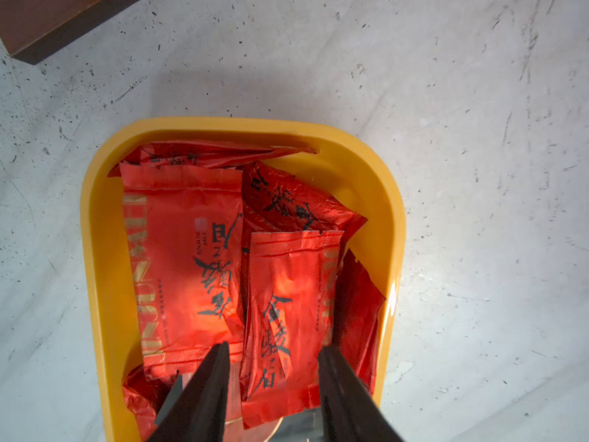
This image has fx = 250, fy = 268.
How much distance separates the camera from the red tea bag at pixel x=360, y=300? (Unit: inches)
approx. 5.4 in
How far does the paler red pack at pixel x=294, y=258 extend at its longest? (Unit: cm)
approx. 10.2 cm
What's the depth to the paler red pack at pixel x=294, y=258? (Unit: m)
approx. 0.130 m
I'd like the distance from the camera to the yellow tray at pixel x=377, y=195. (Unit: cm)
approx. 12.5 cm
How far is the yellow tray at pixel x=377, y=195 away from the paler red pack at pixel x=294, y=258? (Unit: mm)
approx. 52 mm
